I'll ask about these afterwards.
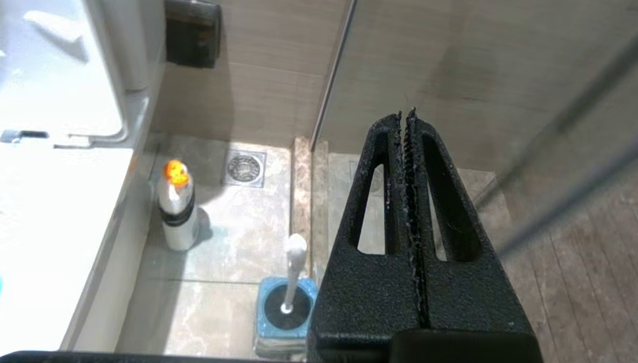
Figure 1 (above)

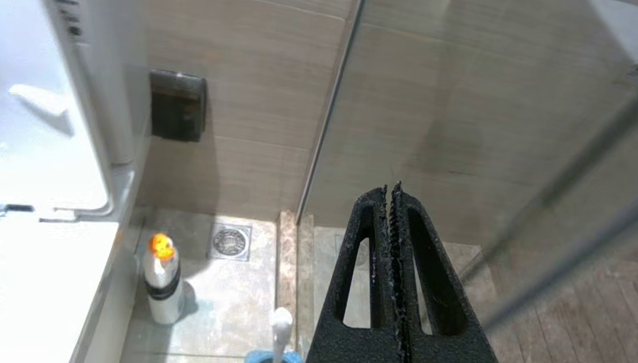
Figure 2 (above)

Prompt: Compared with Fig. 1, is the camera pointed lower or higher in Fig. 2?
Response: higher

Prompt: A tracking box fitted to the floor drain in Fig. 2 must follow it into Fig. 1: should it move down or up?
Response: up

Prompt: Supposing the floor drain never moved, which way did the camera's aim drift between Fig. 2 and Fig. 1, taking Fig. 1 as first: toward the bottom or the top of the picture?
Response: the top

